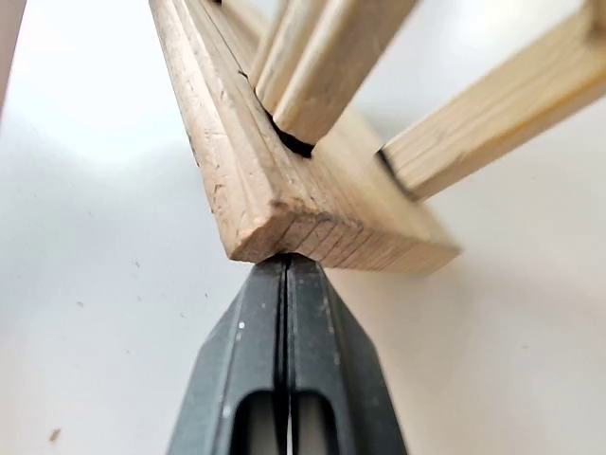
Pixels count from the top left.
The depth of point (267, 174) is 7.5 cm.
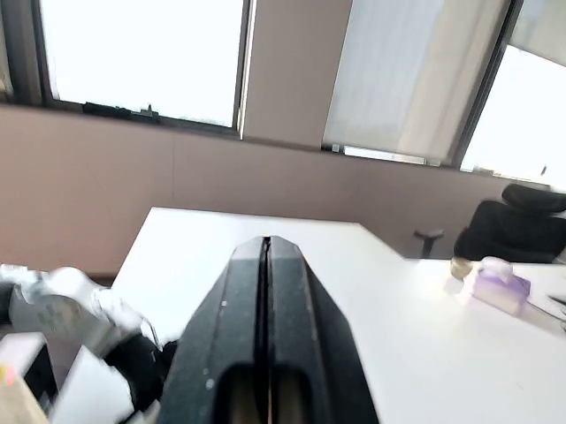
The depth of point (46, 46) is 106.9 cm.
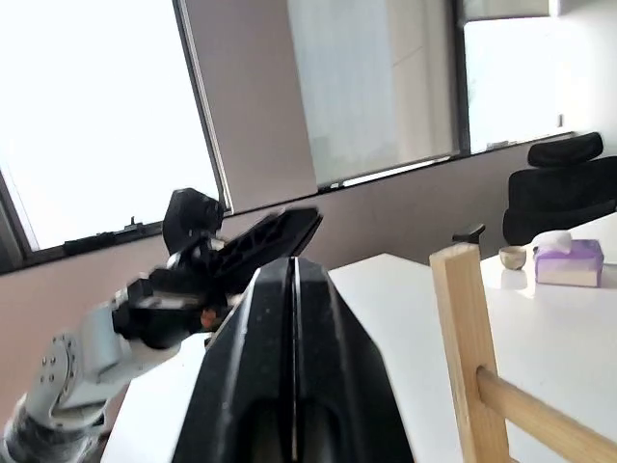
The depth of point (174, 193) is 22.7 cm.
